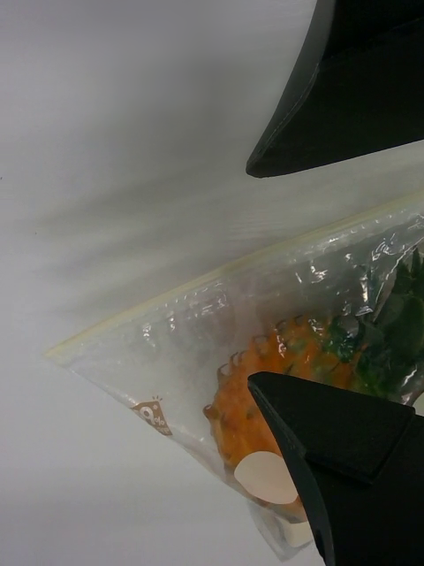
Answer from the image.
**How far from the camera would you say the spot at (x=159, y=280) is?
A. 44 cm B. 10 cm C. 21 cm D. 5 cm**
C

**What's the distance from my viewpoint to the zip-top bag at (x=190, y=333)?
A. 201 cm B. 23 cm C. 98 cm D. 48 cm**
B

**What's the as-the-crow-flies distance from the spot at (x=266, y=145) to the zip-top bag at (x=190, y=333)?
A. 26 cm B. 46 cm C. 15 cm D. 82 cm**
C

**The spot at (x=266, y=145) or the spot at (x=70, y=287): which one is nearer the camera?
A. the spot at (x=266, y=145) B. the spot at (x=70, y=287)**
A

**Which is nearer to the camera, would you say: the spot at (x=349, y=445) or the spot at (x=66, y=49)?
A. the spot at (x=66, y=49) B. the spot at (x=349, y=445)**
B

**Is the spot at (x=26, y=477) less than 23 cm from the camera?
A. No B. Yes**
A

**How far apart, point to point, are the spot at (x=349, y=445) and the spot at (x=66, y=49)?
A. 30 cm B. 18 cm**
B

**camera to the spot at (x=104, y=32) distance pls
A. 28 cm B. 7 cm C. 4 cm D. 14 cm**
D

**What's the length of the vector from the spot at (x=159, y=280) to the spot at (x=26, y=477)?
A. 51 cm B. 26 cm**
B

